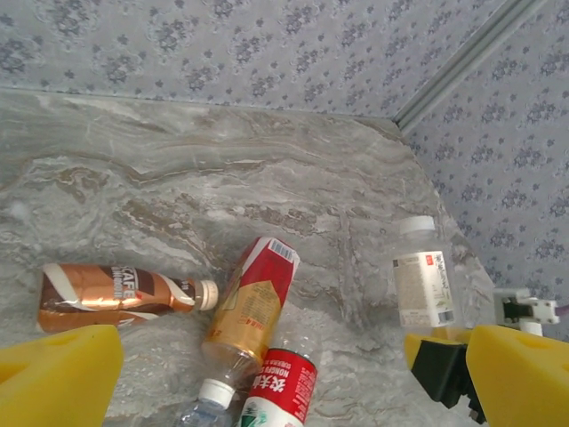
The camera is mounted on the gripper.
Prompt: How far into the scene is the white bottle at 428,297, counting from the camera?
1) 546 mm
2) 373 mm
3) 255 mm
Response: 2

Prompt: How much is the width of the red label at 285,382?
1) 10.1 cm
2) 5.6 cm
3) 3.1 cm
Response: 2

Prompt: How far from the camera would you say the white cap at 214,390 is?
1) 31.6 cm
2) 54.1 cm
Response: 1

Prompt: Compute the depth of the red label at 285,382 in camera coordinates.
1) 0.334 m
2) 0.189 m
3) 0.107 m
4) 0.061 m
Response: 1

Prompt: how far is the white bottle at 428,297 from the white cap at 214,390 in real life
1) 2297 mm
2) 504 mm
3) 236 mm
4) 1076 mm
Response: 3

